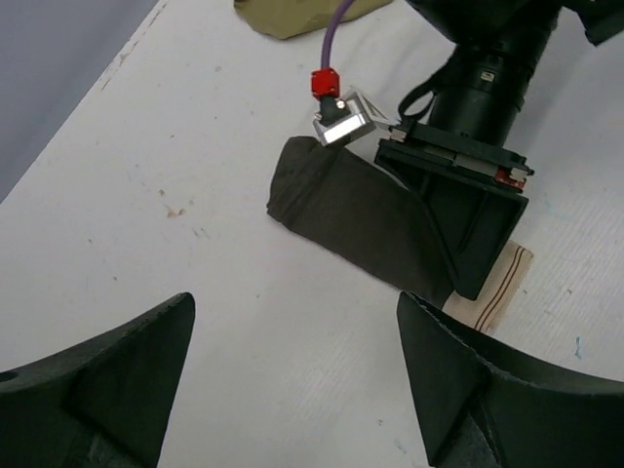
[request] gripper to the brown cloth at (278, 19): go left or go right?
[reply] left
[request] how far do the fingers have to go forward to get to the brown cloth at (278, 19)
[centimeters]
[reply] 40.2
